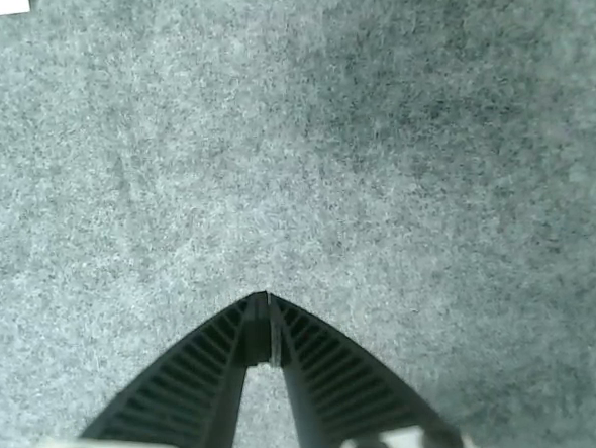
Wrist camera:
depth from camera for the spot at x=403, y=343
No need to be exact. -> Its depth is about 208 millimetres.
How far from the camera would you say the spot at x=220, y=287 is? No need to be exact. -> Approximately 206 millimetres.
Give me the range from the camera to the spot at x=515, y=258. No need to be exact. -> Roughly 198 millimetres.
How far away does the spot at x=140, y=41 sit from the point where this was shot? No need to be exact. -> Looks like 182 millimetres.
